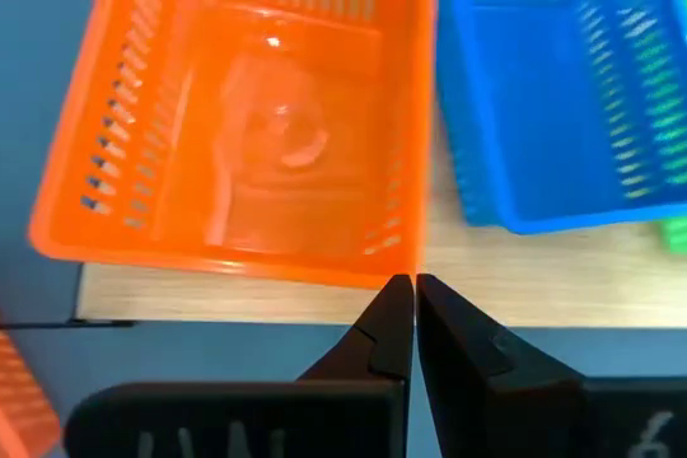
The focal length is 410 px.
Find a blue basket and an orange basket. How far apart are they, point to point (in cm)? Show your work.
Blue basket: pixel (593, 146), depth ~ 22.3 cm
Orange basket: pixel (237, 166), depth ~ 18.3 cm
Difference across the image ~ 18.0 cm
Depth difference = 22.3 - 18.3 = 4.0 cm
Distance = sqrt(difference across the image**2 + depth difference**2) = sqrt(18.0**2 + 4.0**2) = 18.4 cm
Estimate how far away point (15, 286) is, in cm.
19.4
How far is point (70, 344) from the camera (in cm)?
19.3
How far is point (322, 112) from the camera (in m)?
0.20
